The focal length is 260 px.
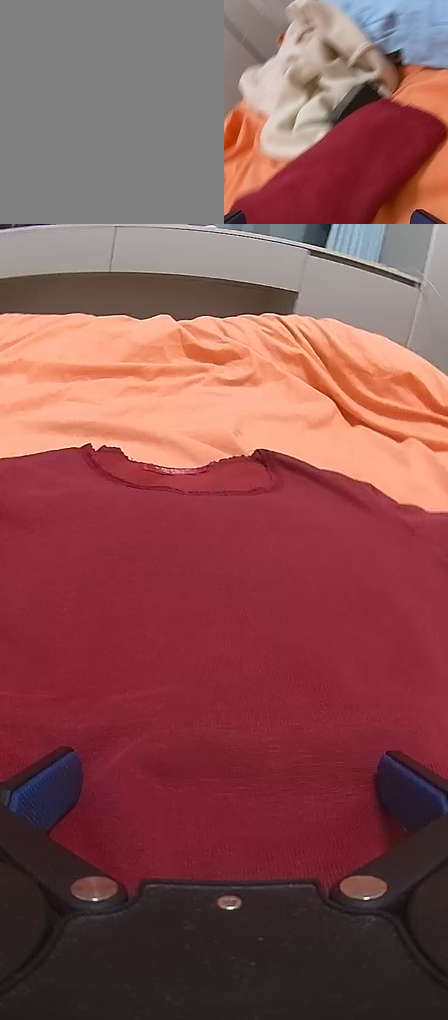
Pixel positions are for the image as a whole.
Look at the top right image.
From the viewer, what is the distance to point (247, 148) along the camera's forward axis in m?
0.507

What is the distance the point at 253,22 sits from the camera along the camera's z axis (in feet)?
5.466

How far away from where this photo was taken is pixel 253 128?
52.9 cm

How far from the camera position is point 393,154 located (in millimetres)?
152

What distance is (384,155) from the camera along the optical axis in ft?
0.506

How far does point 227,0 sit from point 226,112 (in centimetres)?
79.7

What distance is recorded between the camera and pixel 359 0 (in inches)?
12.33

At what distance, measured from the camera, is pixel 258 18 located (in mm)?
1687

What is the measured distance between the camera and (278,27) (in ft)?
5.731

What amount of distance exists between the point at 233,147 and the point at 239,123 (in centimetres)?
5.5

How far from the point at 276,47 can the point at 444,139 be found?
1.729 metres

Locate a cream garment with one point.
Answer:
(311, 83)

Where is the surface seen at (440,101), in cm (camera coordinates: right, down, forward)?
(7.3, -0.9, 17.0)

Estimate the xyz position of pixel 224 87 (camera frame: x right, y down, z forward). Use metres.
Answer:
(-0.715, -0.174, 1.554)
